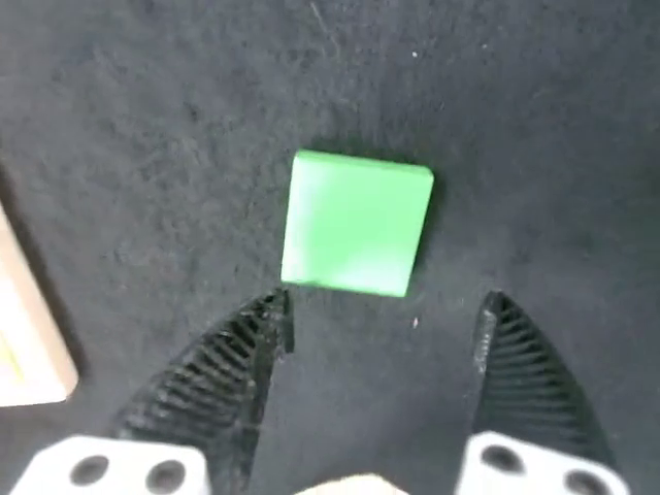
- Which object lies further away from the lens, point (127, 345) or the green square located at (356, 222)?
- Point (127, 345)
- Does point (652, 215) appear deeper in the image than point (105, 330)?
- No
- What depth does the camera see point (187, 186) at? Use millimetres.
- 131 mm
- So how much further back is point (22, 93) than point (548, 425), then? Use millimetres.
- 37 mm
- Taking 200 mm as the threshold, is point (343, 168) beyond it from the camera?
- No
